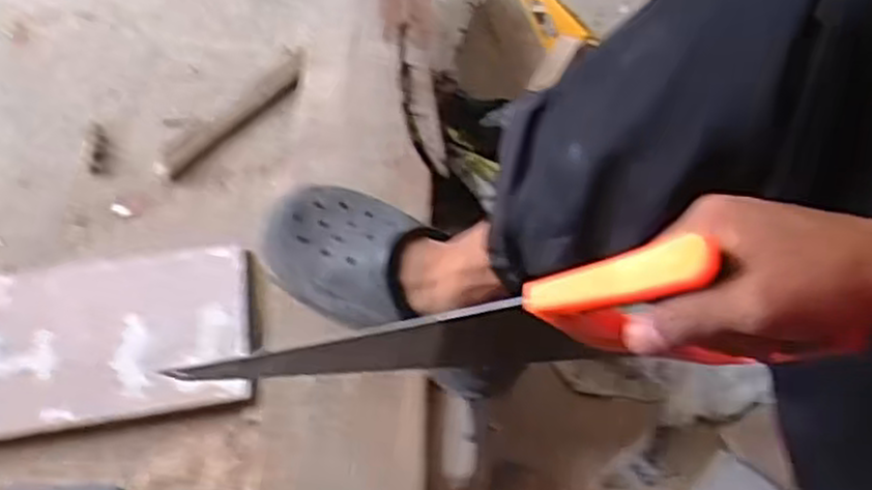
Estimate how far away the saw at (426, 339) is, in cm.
48.0
